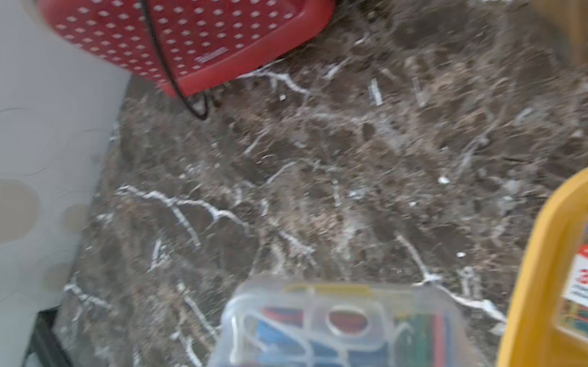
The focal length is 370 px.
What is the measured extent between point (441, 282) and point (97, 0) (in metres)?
0.37

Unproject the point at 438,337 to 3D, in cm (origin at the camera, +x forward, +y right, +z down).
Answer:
(6.4, 2.6, 2.6)

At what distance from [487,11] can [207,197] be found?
357 millimetres

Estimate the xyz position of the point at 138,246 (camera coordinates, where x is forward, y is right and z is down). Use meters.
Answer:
(0.567, -0.221, 0.087)

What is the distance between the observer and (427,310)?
0.07 meters

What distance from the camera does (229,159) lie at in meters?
0.47

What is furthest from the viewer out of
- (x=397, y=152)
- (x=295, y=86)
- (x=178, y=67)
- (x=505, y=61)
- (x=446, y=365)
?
(x=178, y=67)

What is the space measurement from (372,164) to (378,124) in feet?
0.11

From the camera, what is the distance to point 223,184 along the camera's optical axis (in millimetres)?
465

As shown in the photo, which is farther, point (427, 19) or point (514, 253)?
point (427, 19)

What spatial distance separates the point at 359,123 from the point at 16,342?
764 mm

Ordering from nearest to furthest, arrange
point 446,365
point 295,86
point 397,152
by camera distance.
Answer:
point 446,365, point 397,152, point 295,86

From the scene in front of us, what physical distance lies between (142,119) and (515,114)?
532mm

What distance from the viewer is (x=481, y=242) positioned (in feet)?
0.86

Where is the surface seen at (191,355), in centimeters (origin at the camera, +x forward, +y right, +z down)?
(45.5, -11.9, 19.2)

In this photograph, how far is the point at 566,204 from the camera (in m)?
0.18

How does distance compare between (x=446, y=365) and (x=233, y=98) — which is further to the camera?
(x=233, y=98)

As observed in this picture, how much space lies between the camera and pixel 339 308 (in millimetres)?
69

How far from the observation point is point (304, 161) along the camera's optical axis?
388 millimetres

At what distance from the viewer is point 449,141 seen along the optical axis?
0.955 feet

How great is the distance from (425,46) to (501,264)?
0.18 m

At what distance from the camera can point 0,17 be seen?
0.59 metres

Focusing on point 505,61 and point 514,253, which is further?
point 505,61
